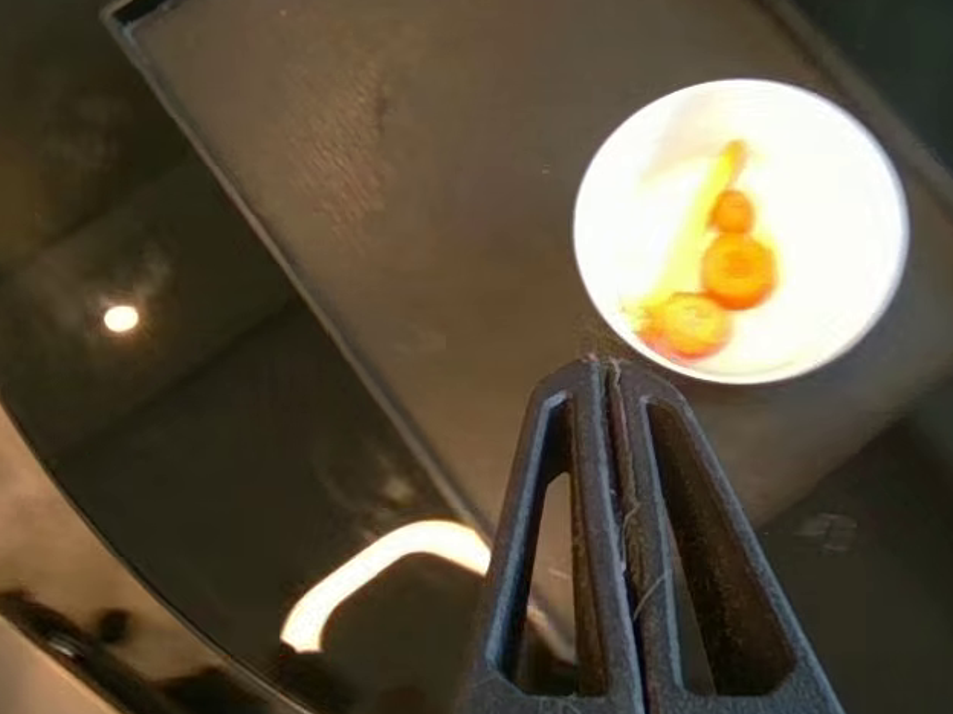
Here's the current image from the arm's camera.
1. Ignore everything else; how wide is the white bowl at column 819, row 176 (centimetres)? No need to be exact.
roughly 13 cm
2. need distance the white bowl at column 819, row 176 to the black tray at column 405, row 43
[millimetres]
Around 202 mm.
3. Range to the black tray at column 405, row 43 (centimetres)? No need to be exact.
I'd estimate 46 cm.
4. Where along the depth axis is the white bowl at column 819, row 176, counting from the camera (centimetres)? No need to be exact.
Roughly 40 cm.
